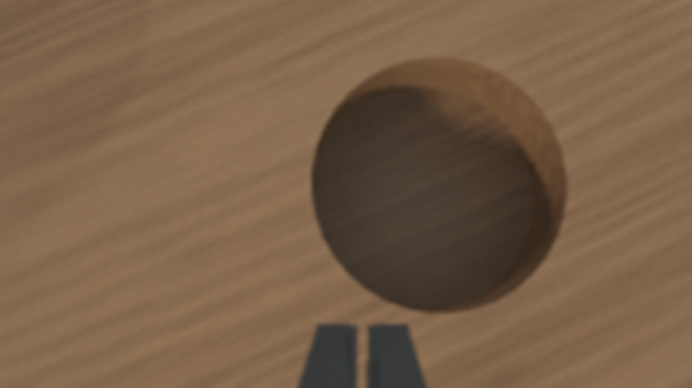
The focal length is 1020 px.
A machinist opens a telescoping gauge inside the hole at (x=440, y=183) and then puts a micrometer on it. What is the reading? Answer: 0.045m
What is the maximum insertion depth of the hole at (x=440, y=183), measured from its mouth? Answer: 0.026m
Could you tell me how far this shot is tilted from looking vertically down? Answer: 6°
